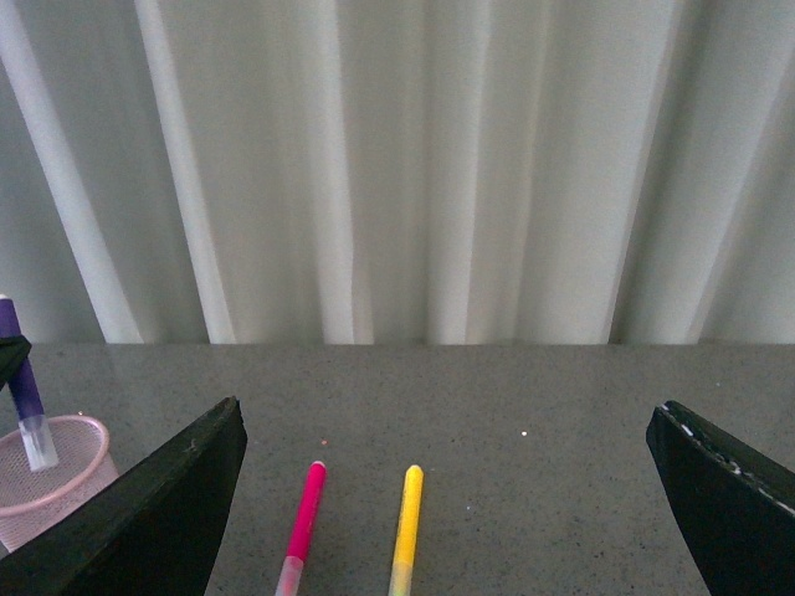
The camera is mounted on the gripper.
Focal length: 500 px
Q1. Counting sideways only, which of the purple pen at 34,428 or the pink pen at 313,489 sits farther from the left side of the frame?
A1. the pink pen

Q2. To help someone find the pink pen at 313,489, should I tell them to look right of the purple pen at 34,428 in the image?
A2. yes

